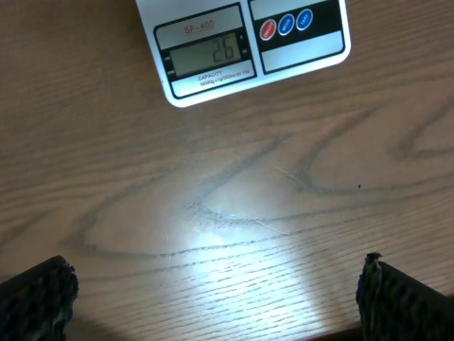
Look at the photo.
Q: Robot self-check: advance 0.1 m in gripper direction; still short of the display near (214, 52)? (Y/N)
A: Y
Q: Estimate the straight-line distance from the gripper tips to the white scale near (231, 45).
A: 7.5 in from the fingertips.
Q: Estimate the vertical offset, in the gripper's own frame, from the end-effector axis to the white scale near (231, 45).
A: It's 2.2 in up in the gripper's frame.
